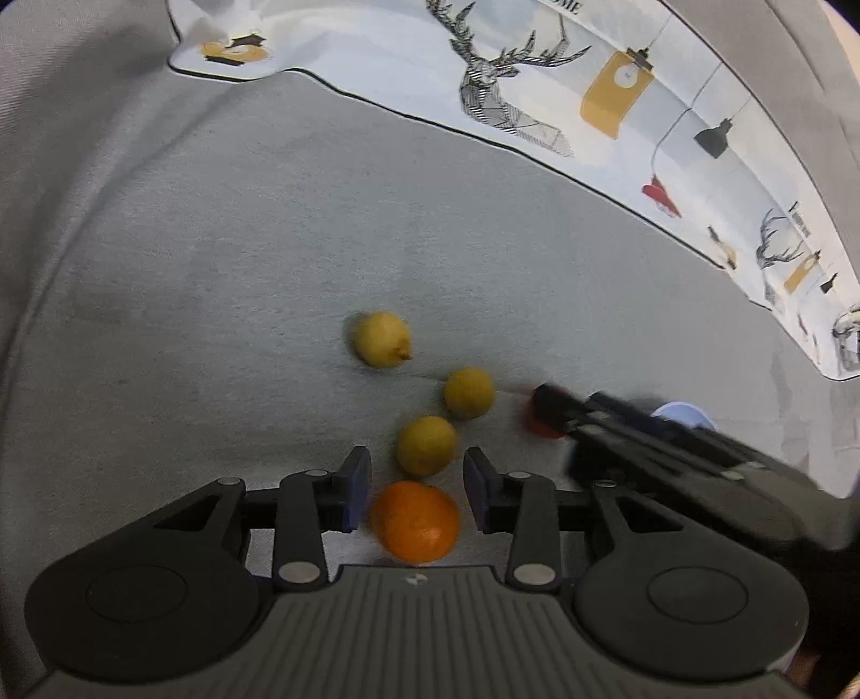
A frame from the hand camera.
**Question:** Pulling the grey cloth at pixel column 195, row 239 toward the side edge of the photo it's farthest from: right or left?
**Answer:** Right.

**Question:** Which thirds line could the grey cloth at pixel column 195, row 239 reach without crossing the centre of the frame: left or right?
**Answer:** Left.

